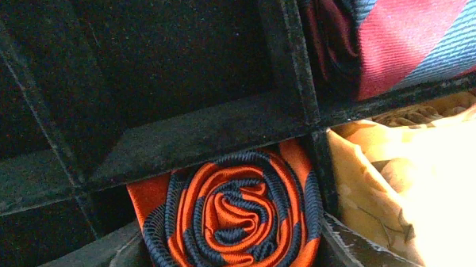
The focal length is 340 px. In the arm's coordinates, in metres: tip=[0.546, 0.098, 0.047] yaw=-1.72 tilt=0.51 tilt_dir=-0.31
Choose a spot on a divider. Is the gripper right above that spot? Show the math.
Divider: at (218, 125)
Going straight down, the gripper lands at: (240, 202)
Error right in the image ≈ -0.009 m
Error up in the image ≈ 0.037 m
Image right, in the arm's axes = (cos(yaw), sin(yaw)) = (cos(-1.72), sin(-1.72)) = (-0.149, -0.989)
Image up, in the arm's axes = (-sin(yaw), cos(yaw)) = (0.989, -0.149)
Move = error right × image right + error up × image up = -0.009 × (-0.149, -0.989) + 0.037 × (0.989, -0.149) = (0.038, 0.003) m
Goal = tip + move = (0.546, 0.098) + (0.038, 0.003) = (0.584, 0.101) m
Distance to move = √(0.038² + 0.003²) = 0.038 m
Lined up (within 0.02 m)? 0.038 ≥ 0.02, so no
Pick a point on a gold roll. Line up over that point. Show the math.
Gold roll: at (431, 185)
Going straight down, the gripper lands at: (240, 202)
Error right in the image ≈ 0.056 m
Error up in the image ≈ 0.028 m
Image right, in the arm's axes = (cos(yaw), sin(yaw)) = (cos(-1.72), sin(-1.72)) = (-0.149, -0.989)
Image up, in the arm's axes = (-sin(yaw), cos(yaw)) = (0.989, -0.149)
Move = error right × image right + error up × image up = 0.056 × (-0.149, -0.989) + 0.028 × (0.989, -0.149) = (0.019, -0.060) m
Goal = tip + move = (0.546, 0.098) + (0.019, -0.060) = (0.565, 0.038) m
Distance to move = √(0.019² + (-0.060)²) = 0.063 m
Lined up already (within 0.02 m)? 0.063 ≥ 0.02, so no
